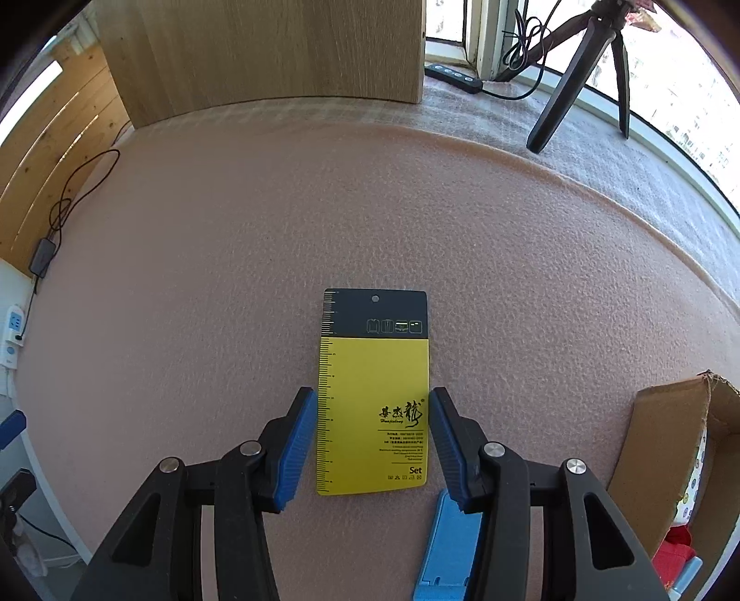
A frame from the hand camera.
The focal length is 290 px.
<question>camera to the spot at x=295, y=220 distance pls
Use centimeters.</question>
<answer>17.5 centimeters.</answer>
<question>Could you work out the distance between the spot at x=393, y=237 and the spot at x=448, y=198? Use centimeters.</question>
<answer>4.8 centimeters.</answer>
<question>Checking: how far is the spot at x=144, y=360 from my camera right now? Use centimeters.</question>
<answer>16.0 centimeters.</answer>
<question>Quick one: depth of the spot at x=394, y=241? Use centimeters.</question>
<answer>16.2 centimeters.</answer>
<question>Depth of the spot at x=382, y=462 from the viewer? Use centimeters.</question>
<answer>11.5 centimeters.</answer>
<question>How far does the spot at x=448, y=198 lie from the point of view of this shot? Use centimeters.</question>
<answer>16.8 centimeters.</answer>
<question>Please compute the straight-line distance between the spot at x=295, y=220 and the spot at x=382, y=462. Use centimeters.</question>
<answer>15.2 centimeters.</answer>
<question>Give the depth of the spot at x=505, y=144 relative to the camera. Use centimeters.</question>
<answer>18.2 centimeters.</answer>
